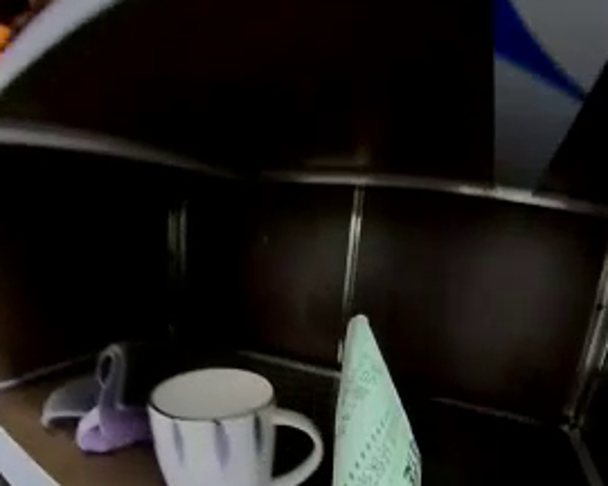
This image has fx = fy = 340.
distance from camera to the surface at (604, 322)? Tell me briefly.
Approximately 16.3 inches.

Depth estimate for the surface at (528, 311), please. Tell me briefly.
Roughly 19.1 inches from the viewpoint.

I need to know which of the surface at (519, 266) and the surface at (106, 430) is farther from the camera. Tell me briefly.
The more distant is the surface at (519, 266).

